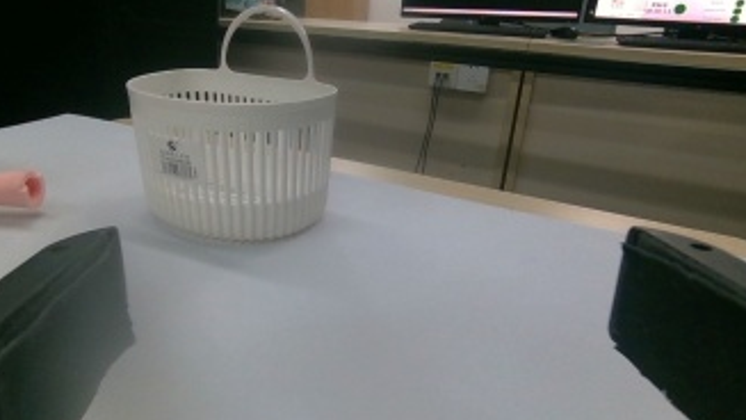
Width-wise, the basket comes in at 5.6 inches.
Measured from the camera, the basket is 12.4 inches away.
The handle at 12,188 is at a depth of 14.2 inches.
